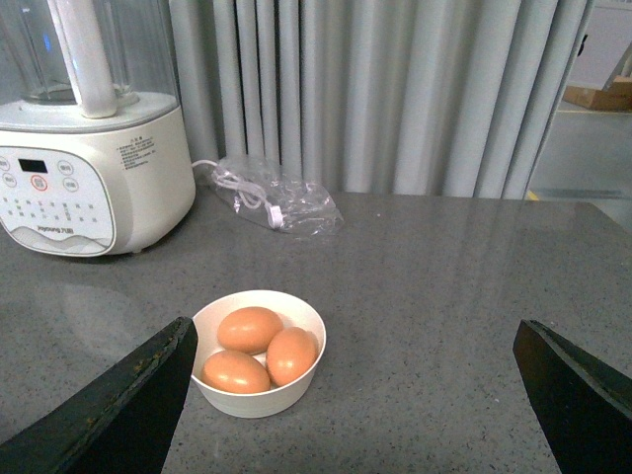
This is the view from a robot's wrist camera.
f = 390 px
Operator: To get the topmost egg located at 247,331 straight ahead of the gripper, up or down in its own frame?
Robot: It's down.
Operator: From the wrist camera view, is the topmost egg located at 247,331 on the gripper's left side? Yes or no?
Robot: Yes
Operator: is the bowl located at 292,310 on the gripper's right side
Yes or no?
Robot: No
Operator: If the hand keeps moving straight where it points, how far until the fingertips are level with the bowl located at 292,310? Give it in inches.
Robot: Close to 8.2 inches.
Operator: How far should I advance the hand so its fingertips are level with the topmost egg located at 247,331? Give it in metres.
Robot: The topmost egg located at 247,331: 0.180 metres.
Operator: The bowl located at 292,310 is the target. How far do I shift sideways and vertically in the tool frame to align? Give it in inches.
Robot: You'd move 1.2 inches to the left and 6.6 inches down.
